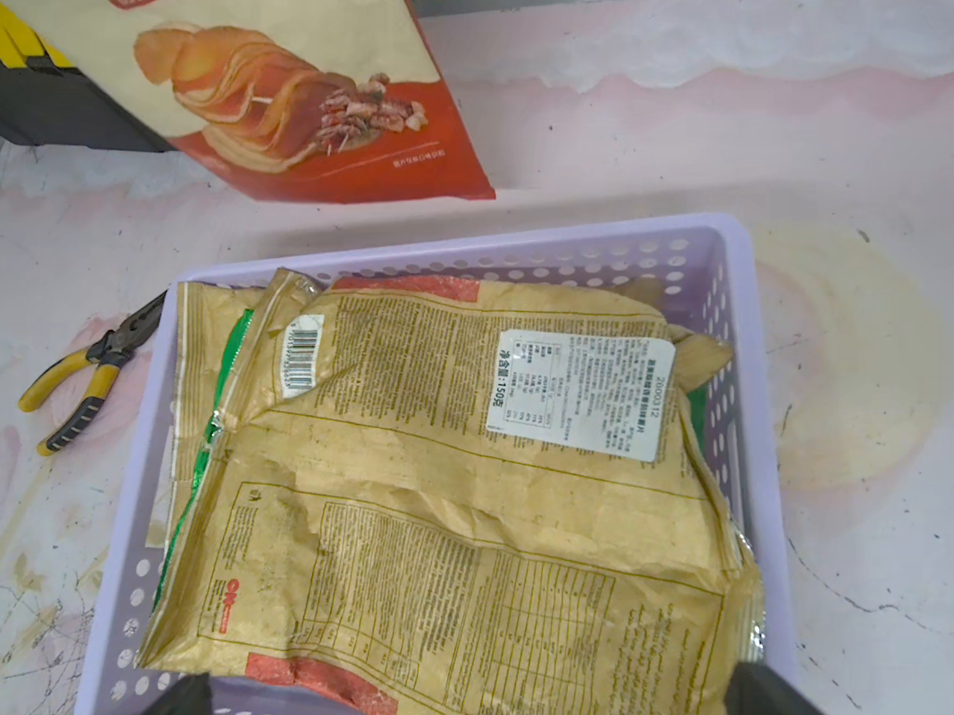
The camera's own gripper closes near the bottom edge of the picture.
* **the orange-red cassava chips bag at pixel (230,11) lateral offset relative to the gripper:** 118 mm to the left
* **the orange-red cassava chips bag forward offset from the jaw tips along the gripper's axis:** 254 mm
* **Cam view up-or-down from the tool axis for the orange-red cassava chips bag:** up
